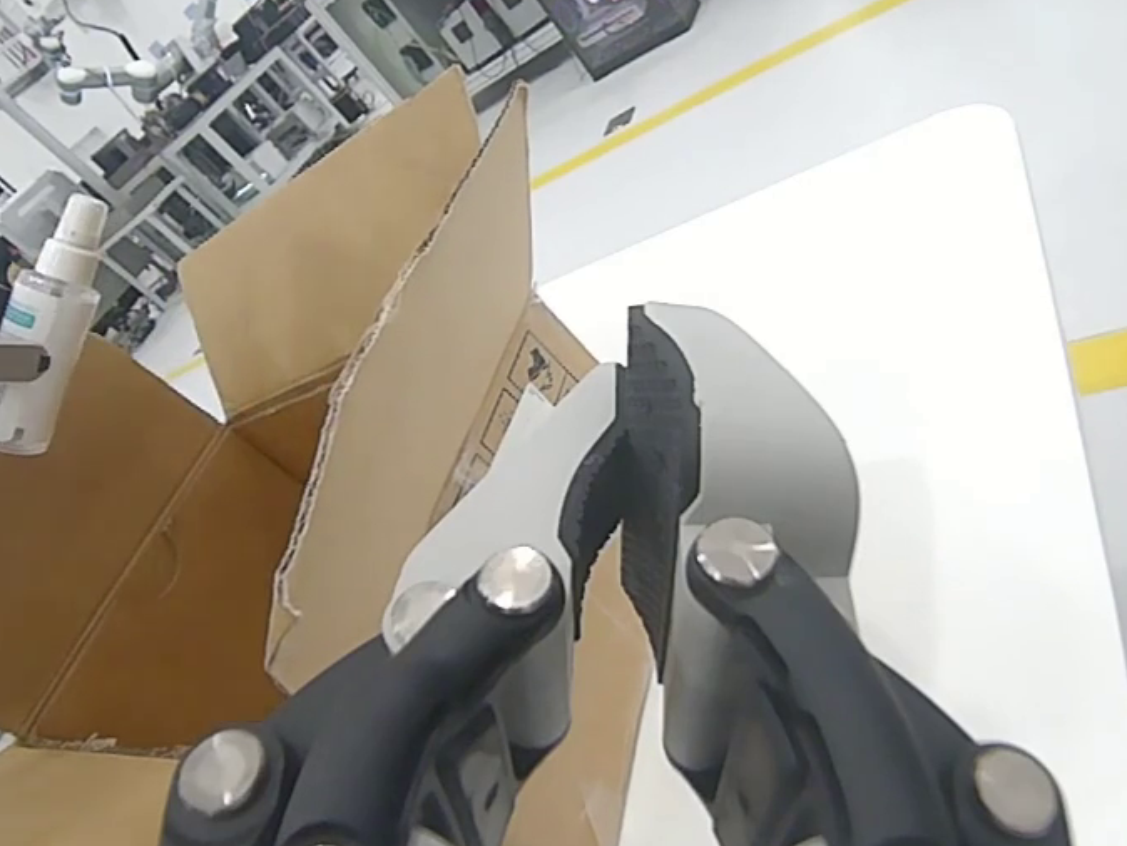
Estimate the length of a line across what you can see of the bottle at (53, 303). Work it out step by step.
Physical span ≈ 14.3 cm
Edge pixels: (4, 451), (89, 196)
Span in the image = √((89 - 4)² + (451 - 196)²) = 269 px
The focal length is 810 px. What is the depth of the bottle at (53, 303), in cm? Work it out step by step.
Distance from the camera = focal length · physical span / span in the image = 810 · 14.3 / 269 = 43.1 cm
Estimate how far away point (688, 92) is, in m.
2.585
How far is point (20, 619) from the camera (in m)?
0.442
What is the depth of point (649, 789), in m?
0.366
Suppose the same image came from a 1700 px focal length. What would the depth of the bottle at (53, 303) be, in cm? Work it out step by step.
Distance from the camera = focal length · physical span / span in the image = 1700 · 14.3 / 269 = 90.4 cm
